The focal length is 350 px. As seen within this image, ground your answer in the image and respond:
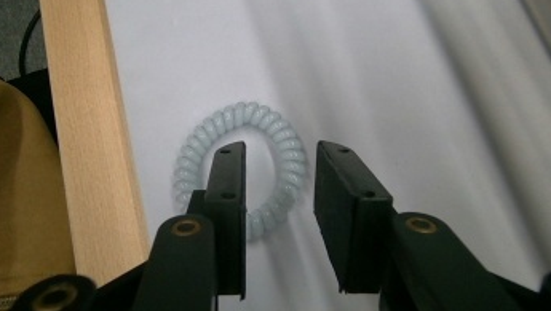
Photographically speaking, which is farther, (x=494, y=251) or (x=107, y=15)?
(x=107, y=15)

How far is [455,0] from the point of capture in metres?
0.16

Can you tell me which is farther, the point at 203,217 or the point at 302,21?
the point at 302,21

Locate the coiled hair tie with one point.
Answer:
(288, 155)

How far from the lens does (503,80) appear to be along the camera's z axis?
148 mm

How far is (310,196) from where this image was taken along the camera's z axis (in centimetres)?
13.6

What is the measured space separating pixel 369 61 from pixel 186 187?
93 millimetres

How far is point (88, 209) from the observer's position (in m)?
0.15

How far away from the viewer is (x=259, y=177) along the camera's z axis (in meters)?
0.14

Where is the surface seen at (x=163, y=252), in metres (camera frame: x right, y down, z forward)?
(-0.020, 0.017, 0.060)

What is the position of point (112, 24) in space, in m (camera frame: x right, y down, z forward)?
(-0.075, -0.060, 0.152)

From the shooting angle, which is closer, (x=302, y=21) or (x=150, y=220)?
(x=150, y=220)

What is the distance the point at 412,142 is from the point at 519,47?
65mm

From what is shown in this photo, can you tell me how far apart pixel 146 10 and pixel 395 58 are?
0.11 metres

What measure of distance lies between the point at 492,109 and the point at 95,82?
0.589 ft

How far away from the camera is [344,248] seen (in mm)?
78

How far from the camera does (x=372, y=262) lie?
76mm

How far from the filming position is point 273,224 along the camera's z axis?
5.24 inches
